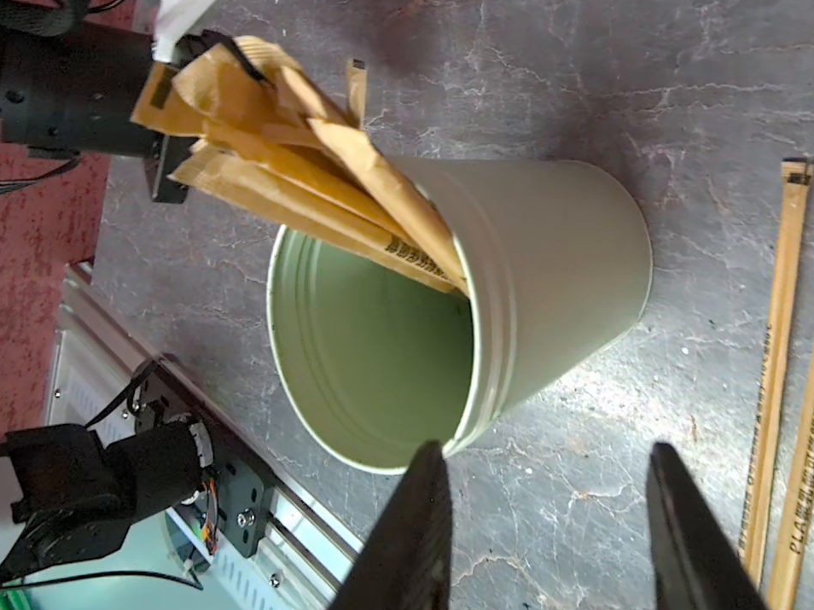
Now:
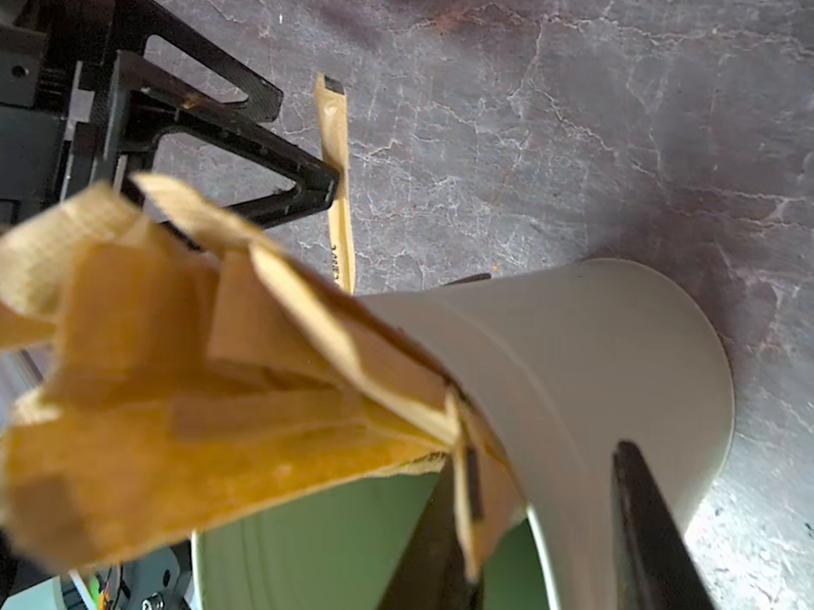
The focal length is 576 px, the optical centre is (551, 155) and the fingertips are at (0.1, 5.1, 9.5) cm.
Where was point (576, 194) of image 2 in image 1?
[523, 119]
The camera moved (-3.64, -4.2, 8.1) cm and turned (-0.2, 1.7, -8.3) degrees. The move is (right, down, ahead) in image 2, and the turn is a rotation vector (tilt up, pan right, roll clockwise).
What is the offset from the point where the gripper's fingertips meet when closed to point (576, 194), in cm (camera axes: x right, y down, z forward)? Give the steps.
Match in image 1: (523, 119)
Lens distortion: small, but non-square pixels can throw off triangulation
Depth ~ 27.6 cm
Right of the camera ~ 1.2 cm
Down from the camera ~ 1.7 cm
Offset = (right, down, depth) - fingertips = (1.2, 1.7, 27.6) - (0.1, 5.1, 9.5) = (1.1, -3.4, 18.1) cm
Between the fingers? no
